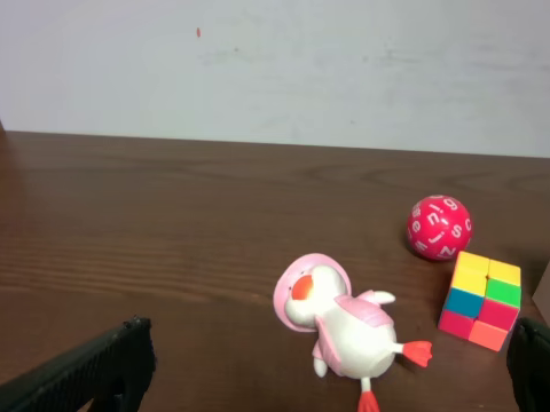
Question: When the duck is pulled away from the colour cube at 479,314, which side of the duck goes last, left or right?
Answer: Right.

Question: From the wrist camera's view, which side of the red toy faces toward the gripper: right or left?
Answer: Left.

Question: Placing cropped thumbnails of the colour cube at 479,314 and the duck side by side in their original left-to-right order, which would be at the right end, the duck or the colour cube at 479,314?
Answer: The colour cube.

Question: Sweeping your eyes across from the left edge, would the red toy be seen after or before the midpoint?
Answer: After.

